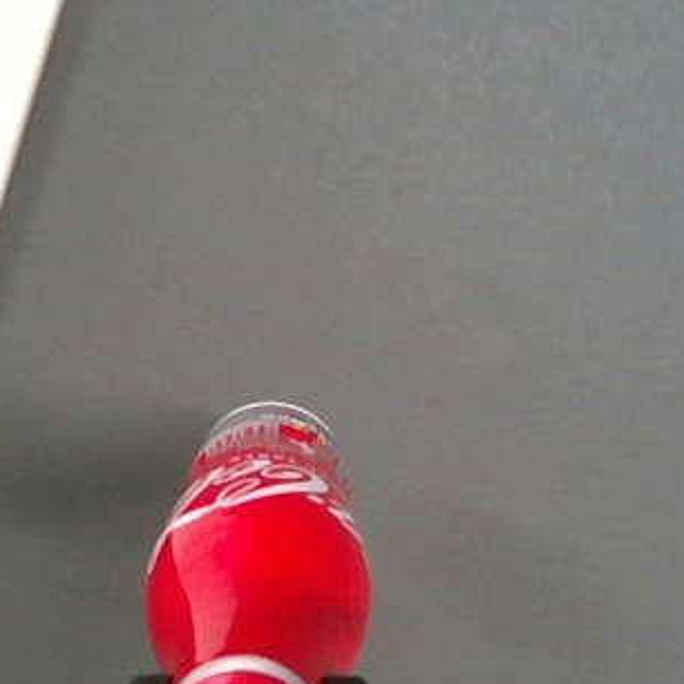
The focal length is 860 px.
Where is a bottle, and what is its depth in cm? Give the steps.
Location: (260, 577)
Opposite edges: (153, 647), (361, 647)
Size in pixels = 361 − 153 = 208 px
Physical size ≈ 4.1 cm
Depth = focal length × physical size / size in pixels = 860 × 4.1 / 208 = 17.0 cm
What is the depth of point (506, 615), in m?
0.44
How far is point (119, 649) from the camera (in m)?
0.44
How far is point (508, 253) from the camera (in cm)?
38.7
